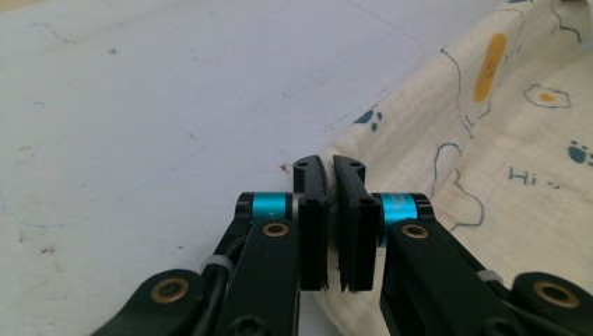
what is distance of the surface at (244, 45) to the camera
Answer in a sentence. The surface at (244, 45) is at a depth of 229mm.
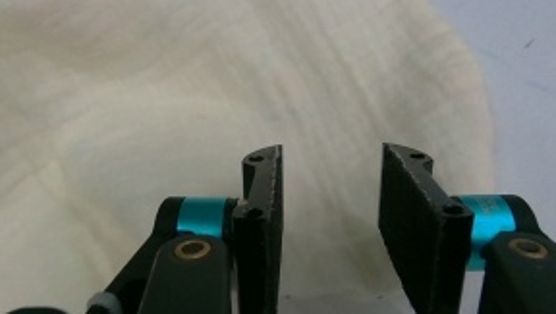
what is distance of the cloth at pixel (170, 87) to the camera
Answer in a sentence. The cloth at pixel (170, 87) is at a depth of 137mm.
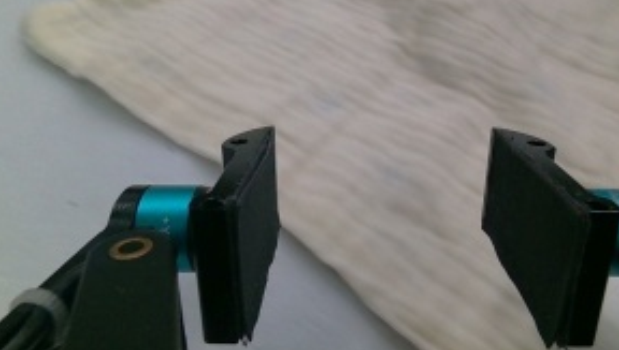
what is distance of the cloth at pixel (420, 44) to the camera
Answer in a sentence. The cloth at pixel (420, 44) is at a depth of 223mm.
